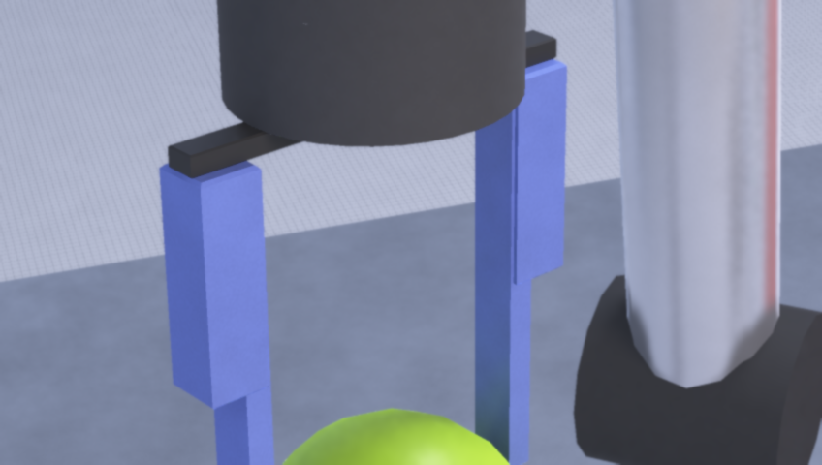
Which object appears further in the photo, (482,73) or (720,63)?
(720,63)

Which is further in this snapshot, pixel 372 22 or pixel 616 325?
pixel 616 325

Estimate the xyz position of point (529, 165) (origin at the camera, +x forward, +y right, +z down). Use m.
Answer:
(0.583, 0.031, -0.018)

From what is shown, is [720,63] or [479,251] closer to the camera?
[479,251]

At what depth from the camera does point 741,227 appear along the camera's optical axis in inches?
32.15

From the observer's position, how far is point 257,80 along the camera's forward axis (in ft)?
1.70

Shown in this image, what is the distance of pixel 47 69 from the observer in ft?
10.40

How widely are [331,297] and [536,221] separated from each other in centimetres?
75.5

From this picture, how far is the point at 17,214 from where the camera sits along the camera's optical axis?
9.143 feet

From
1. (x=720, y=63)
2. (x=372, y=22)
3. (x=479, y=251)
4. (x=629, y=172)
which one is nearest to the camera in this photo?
(x=372, y=22)

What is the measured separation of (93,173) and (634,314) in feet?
6.83

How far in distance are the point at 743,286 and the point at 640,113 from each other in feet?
0.28

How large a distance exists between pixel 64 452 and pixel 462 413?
22.1 centimetres

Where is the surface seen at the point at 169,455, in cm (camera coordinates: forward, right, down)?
(120.0, -13.2, 12.2)

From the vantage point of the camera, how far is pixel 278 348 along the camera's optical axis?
1293mm

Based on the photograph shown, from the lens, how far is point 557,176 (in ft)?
1.94

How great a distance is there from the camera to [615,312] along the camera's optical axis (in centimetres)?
88.2

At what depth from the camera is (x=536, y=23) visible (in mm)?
3251

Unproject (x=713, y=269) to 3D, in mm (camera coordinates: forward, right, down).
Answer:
(825, 113, 14)

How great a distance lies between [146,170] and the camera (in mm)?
2882

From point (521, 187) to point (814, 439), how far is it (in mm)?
369

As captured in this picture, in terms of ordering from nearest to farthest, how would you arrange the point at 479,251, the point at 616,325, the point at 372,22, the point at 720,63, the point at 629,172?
the point at 372,22, the point at 479,251, the point at 720,63, the point at 629,172, the point at 616,325

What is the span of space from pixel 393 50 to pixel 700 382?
0.39 meters
